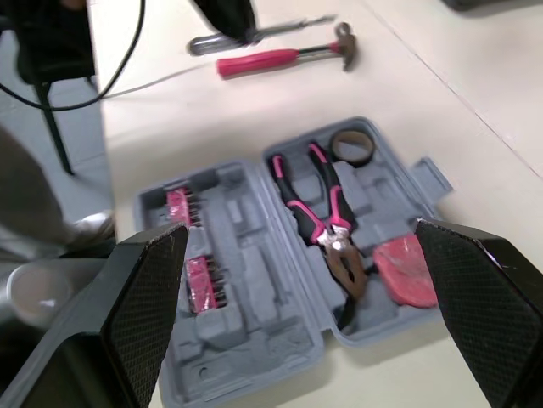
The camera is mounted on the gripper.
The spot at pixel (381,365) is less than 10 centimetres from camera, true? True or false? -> false
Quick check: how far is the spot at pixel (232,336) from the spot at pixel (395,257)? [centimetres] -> Just about 14.0 centimetres.
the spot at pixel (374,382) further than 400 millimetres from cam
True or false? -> false
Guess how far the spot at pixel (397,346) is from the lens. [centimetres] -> The spot at pixel (397,346) sits about 24.4 centimetres away.
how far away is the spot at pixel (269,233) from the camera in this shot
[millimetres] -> Depth: 287 millimetres.
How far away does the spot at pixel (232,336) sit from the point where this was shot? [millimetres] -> About 251 millimetres.
